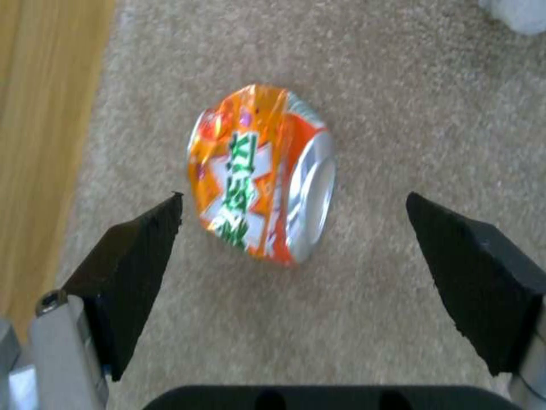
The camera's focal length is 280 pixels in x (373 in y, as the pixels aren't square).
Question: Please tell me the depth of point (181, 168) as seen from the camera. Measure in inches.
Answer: 11.2 inches

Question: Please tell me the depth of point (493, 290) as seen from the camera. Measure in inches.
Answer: 3.1 inches

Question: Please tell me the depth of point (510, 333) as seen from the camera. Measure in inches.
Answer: 2.9 inches

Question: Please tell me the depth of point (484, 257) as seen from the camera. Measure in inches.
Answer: 3.2 inches

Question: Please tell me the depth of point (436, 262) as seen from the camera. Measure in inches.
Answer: 4.1 inches

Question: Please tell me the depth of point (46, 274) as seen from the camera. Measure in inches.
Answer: 12.4 inches

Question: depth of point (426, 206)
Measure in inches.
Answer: 4.3 inches

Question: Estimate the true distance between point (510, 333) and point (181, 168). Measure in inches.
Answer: 10.6 inches

